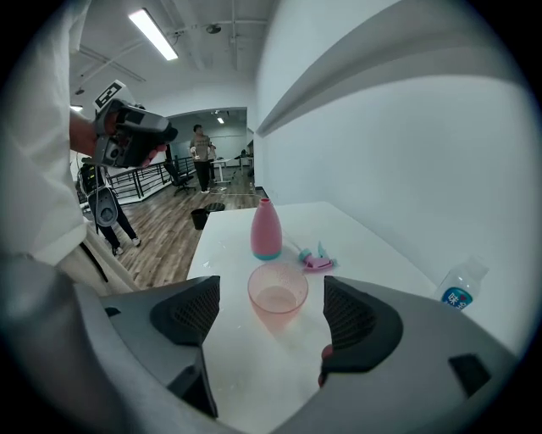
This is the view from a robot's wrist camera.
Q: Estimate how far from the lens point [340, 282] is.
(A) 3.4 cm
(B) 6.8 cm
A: B
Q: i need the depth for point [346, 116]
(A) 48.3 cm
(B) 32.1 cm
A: A
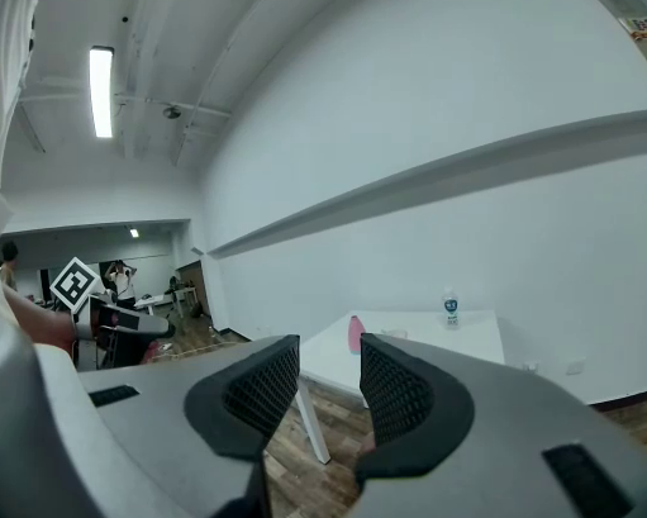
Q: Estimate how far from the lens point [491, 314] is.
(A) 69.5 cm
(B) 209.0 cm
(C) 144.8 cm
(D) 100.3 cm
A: A
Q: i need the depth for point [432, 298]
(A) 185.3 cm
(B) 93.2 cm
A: B
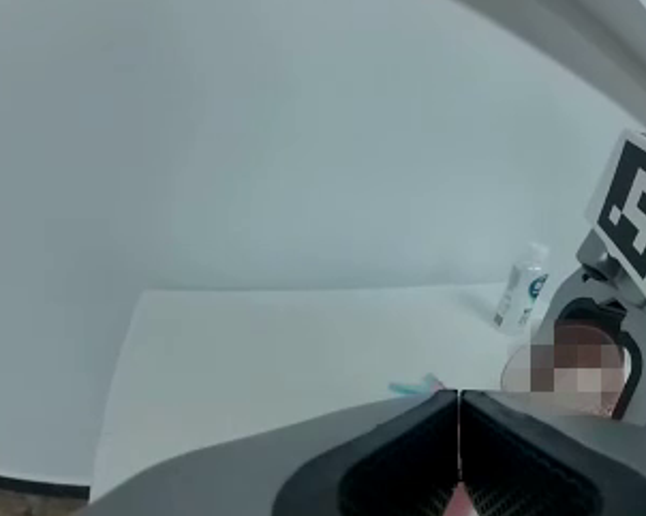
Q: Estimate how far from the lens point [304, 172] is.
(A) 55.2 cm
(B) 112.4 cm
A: A
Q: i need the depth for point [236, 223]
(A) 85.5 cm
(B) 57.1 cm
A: B
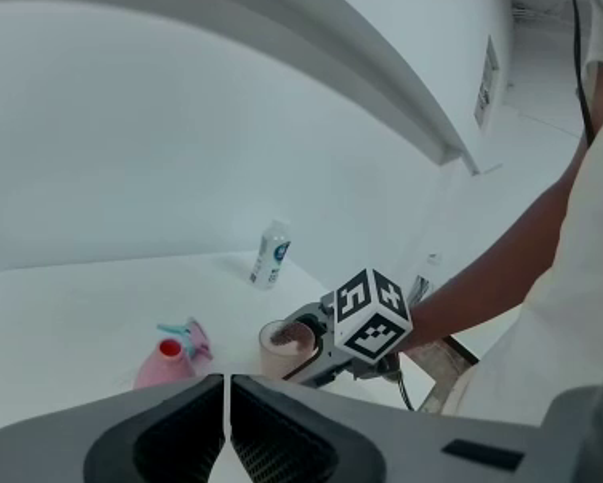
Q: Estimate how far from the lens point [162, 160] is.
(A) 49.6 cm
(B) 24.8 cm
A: A
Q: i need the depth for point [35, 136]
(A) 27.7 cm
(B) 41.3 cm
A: A
